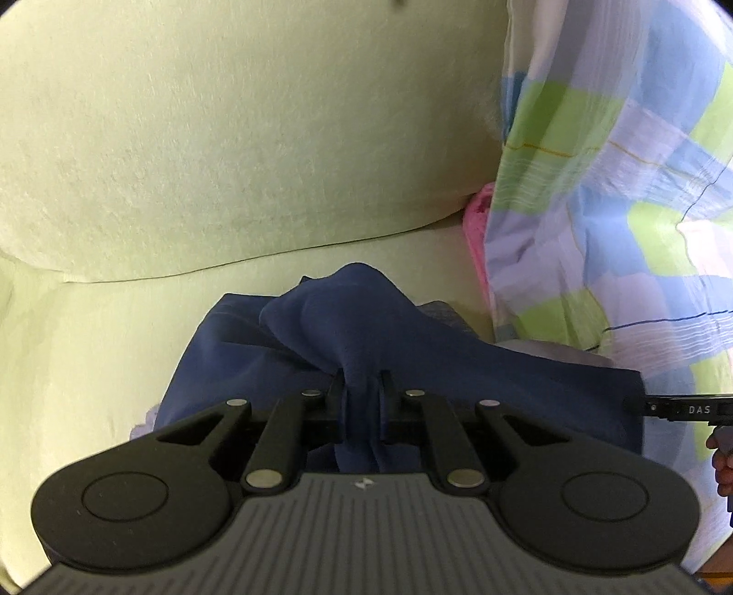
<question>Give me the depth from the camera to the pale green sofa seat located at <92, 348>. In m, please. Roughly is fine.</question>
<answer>0.32 metres</answer>
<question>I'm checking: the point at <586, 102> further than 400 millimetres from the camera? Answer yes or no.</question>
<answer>No</answer>
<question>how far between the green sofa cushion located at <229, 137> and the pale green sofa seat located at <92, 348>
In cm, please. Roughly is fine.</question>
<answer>31 centimetres</answer>
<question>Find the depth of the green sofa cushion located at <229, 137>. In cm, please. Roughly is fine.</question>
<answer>27 centimetres</answer>
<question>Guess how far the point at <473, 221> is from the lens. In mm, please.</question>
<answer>392 millimetres</answer>
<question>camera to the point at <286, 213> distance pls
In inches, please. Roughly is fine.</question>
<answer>14 inches</answer>
